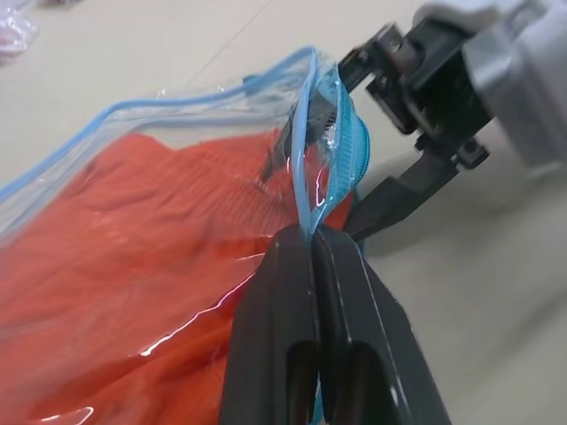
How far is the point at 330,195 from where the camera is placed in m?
0.102

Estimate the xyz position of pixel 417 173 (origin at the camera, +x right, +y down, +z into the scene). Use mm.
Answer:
(66, -20, 171)

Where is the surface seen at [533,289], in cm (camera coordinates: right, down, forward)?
(11.8, 3.6, 16.2)

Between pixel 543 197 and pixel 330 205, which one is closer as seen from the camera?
pixel 330 205

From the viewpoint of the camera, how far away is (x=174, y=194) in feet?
0.648

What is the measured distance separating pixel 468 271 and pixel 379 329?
13.4 centimetres

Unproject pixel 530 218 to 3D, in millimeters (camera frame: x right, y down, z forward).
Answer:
(128, 2, 179)

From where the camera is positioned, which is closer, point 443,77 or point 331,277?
point 331,277

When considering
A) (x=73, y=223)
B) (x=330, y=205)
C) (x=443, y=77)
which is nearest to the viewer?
(x=330, y=205)

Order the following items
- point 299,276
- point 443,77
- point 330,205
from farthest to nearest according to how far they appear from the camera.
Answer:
1. point 443,77
2. point 330,205
3. point 299,276

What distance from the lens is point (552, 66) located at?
10.6cm

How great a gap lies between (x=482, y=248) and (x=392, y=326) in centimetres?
14.0

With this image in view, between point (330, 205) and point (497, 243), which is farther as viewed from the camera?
point (497, 243)

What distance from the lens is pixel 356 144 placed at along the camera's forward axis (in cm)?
11.4

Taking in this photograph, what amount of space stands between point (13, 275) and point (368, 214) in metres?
0.203

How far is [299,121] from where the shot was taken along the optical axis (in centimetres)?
11.6

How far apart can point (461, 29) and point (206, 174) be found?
0.139 metres

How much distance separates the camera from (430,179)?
0.166m

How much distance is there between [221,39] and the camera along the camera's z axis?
372 mm

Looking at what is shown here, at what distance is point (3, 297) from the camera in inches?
7.65

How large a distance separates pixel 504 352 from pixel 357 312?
5.04 inches

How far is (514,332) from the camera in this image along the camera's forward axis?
15.4cm
